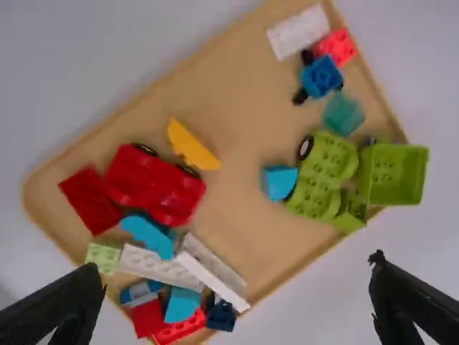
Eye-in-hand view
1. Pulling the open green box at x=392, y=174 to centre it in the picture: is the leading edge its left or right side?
left
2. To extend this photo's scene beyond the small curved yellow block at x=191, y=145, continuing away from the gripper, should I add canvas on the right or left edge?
left
